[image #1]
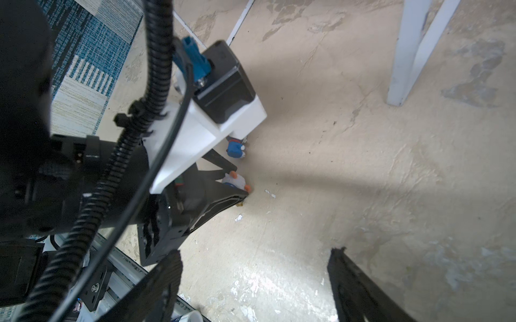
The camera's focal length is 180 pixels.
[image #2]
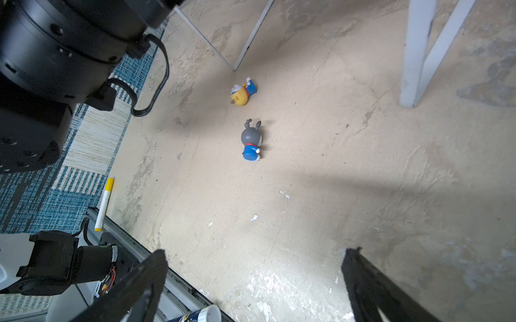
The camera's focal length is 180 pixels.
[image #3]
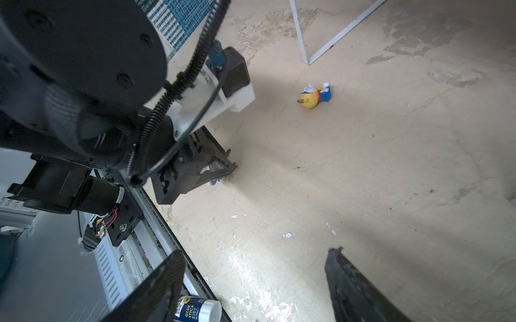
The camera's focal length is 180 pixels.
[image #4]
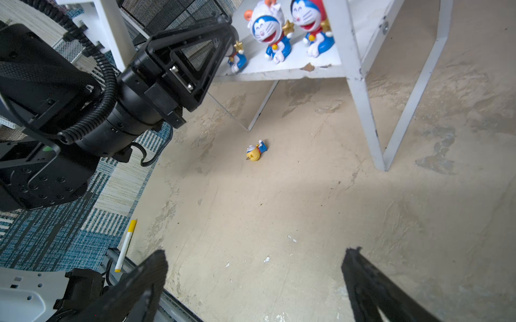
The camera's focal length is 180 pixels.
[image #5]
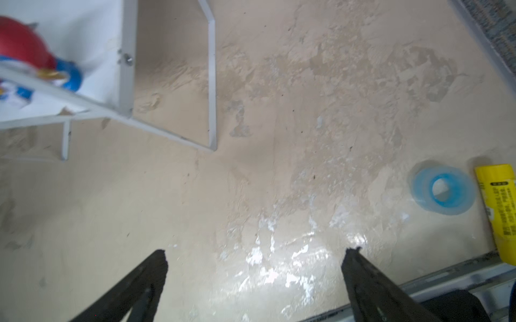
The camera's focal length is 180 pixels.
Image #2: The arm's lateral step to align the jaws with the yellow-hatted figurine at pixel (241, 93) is 0.7 inches to the left.
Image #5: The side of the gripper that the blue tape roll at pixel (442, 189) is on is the right.
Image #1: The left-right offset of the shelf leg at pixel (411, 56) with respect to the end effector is 4.0 inches to the right.
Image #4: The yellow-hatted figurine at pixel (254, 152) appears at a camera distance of 14.1 inches.
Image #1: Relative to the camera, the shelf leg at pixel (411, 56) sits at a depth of 4.6 inches.
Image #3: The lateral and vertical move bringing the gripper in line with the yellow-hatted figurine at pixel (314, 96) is 3.4 inches to the right and 1.8 inches up.
